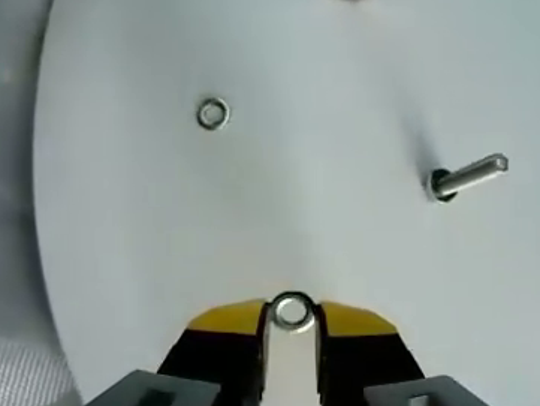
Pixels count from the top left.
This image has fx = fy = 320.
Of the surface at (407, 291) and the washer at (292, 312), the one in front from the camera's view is the washer at (292, 312).
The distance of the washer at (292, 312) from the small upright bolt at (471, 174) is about 9.9 cm.
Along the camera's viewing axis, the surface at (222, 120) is 16.6 cm out.
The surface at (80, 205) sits 16.2 cm from the camera.
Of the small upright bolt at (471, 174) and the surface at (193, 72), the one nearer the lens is the small upright bolt at (471, 174).
